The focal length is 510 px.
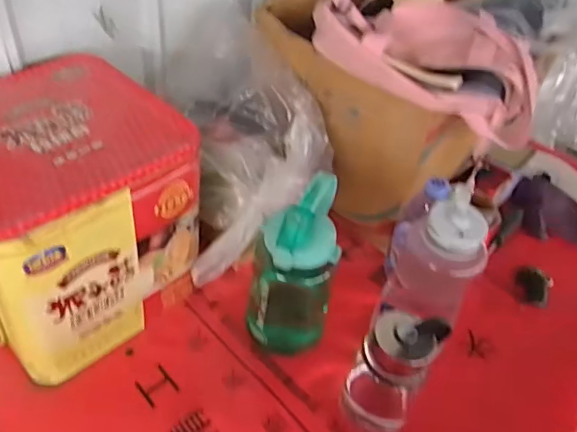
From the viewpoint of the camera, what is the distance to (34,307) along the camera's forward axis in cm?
53.2

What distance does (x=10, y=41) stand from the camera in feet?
2.103

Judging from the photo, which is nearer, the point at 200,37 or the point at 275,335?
the point at 275,335

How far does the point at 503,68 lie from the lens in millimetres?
686

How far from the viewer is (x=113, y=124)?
1.950ft

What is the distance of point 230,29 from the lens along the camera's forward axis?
86.8 centimetres

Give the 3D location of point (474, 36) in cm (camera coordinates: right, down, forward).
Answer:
(25.7, -25.1, 71.5)

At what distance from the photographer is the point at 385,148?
775 mm

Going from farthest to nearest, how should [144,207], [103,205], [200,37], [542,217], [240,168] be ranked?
[542,217] → [200,37] → [240,168] → [144,207] → [103,205]

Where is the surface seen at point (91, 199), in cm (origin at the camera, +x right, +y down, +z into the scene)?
(-20.1, -1.7, 50.4)

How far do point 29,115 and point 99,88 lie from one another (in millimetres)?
97

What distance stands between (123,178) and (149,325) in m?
0.285

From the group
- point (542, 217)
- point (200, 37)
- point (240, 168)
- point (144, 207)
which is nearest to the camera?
point (144, 207)

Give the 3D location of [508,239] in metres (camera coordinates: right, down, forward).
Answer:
(0.398, 0.042, 0.952)

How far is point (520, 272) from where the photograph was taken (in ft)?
2.952

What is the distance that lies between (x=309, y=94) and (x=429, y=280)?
333mm

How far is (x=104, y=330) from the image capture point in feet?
2.136

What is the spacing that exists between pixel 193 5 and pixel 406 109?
391 millimetres

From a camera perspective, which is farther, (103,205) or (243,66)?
(243,66)

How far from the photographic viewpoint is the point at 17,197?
487mm

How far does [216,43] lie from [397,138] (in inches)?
14.12

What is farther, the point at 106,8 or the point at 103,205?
the point at 106,8

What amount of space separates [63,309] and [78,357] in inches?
4.57
